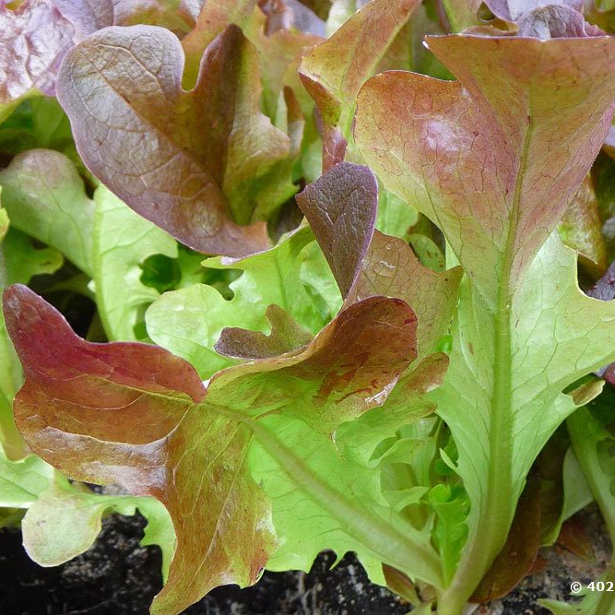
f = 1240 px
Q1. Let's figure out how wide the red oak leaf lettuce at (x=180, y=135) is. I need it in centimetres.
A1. 6.4

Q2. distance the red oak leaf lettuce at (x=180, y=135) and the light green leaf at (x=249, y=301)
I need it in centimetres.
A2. 4.3

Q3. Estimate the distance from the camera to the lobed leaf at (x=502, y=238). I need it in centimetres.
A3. 24.7

